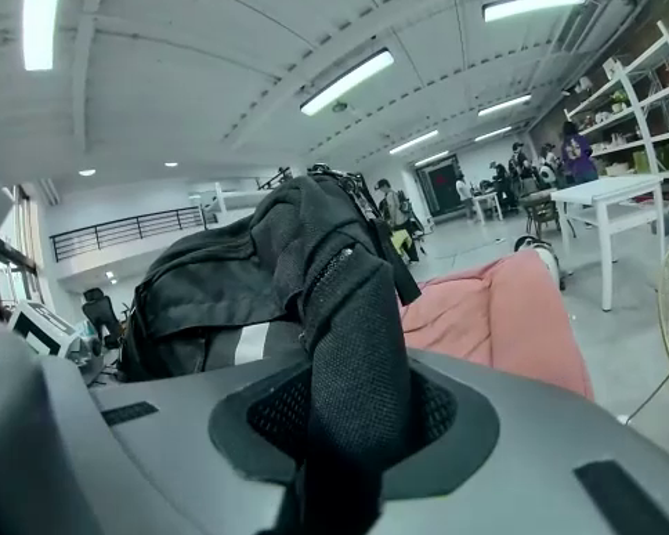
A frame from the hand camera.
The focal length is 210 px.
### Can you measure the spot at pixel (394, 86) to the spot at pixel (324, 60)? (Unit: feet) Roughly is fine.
5 ft

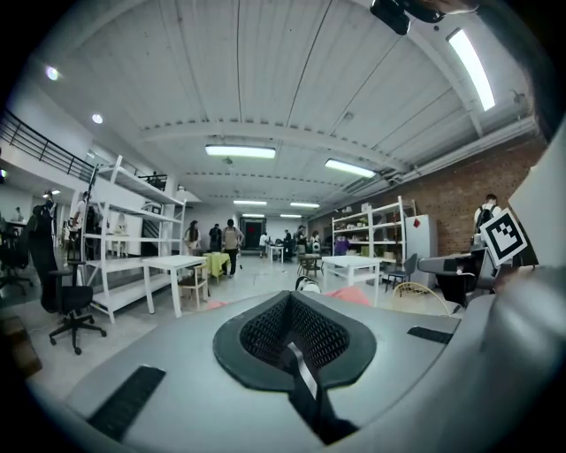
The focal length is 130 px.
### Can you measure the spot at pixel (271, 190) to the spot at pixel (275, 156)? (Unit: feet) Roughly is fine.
7 ft

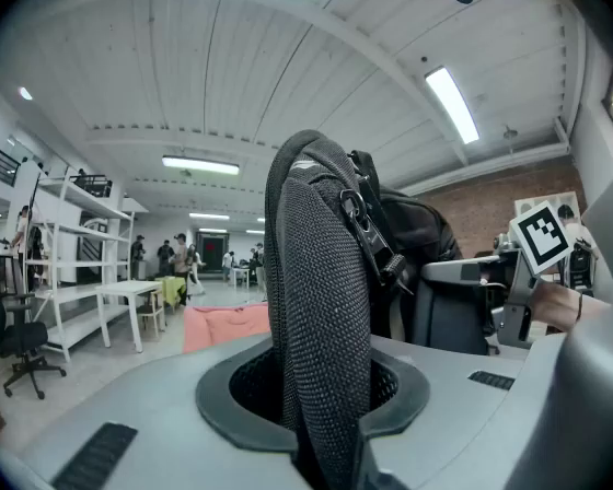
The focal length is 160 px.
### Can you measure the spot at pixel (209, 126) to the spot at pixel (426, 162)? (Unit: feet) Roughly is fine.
12 ft

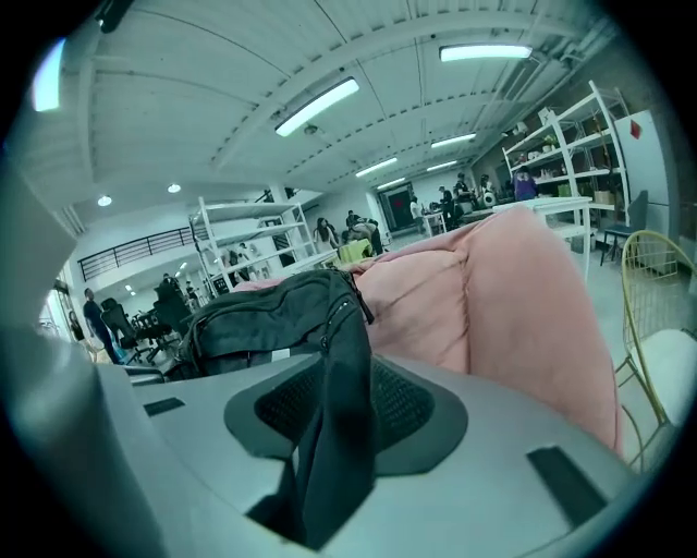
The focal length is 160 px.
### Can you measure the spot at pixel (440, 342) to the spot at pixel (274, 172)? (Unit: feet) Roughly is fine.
15 ft

